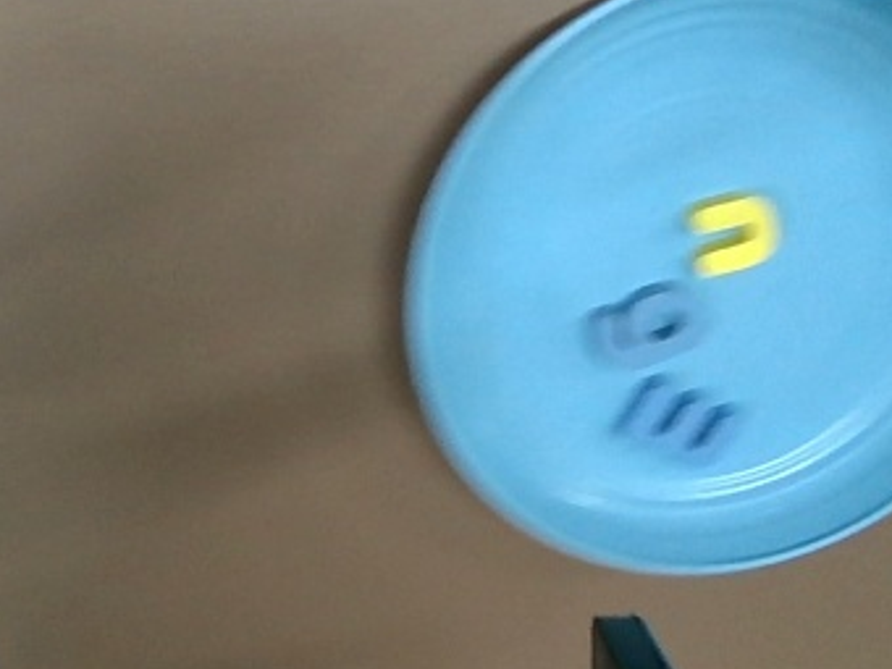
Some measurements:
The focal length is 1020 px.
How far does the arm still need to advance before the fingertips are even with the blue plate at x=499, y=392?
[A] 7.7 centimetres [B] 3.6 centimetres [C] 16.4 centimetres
C
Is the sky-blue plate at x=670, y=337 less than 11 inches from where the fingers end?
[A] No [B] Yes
B
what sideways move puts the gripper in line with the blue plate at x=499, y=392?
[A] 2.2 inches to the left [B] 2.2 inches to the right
B
